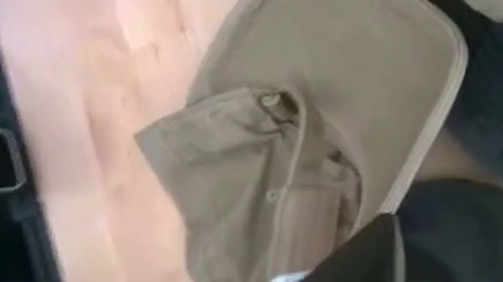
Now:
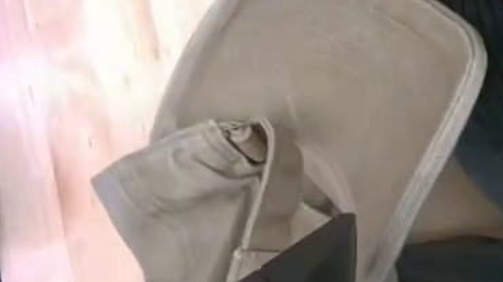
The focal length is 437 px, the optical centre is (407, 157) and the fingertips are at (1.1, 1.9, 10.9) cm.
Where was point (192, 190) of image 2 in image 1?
[226, 144]
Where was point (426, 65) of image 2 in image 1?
[423, 52]
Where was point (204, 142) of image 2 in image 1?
[237, 105]
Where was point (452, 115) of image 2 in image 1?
[446, 93]
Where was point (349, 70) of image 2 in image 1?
[361, 52]
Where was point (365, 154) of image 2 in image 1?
[375, 119]
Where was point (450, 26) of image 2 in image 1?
[441, 24]
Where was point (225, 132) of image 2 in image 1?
[255, 98]
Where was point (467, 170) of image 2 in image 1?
[450, 129]
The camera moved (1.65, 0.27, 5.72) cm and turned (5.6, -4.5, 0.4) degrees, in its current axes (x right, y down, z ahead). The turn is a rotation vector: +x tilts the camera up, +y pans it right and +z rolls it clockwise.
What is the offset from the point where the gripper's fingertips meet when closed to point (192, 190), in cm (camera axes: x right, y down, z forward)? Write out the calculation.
Match in image 1: (226, 144)
Lens distortion: small
Corrected for the turn = (226, 144) rotated by (-5.6, 4.5, -0.4) degrees = (265, 188)
Shift in x = 265 - 192 = 73 px
Pixels from centre = 265 - 407 = -142 px
Depth = (focal length × move right - pixels from centre × move ahead) / shift = (437 × 1.65 - (-142) × 5.72) / 73 = (721.05 - (-812.24)) / 73 = 1533.29 / 73 = 21.0 cm
Right of the camera = (x - centre x) × depth / focal length = (192 - 407) × 21.0 / 437 = -10.3 cm
Down from the camera = (y - centre y) × depth / focal length = (190 - 157) × 21.0 / 437 = 1.6 cm
Offset = (right, down, depth) - fingertips = (-10.3, 1.6, 21.0) - (1.1, 1.9, 10.9) = (-11.4, -0.3, 10.1) cm
Between the fingers? no
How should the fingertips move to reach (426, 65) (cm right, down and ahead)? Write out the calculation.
Match in image 1: (423, 52)
Lens distortion: small
Corrected for the turn = (423, 52) rotated by (-5.6, 4.5, -0.4) degrees = (456, 96)
Shift in y = 96 - 65 = 31 px
Pixels from centre = 96 - 157 = -61 px
Depth = (focal length × move down - pixels from centre × move ahead) / shift = (437 × 0.27 - (-61) × 5.72) / 31 = (117.99 - (-348.92)) / 31 = 466.91 / 31 = 15.1 cm
Right of the camera = (x - centre x) × depth / focal length = (426 - 407) × 15.1 / 437 = 0.7 cm
Down from the camera = (y - centre y) × depth / focal length = (65 - 157) × 15.1 / 437 = -3.2 cm
Offset = (right, down, depth) - fingertips = (0.7, -3.2, 15.1) - (1.1, 1.9, 10.9) = (-0.4, -5.1, 4.2) cm
Between the fingers? no
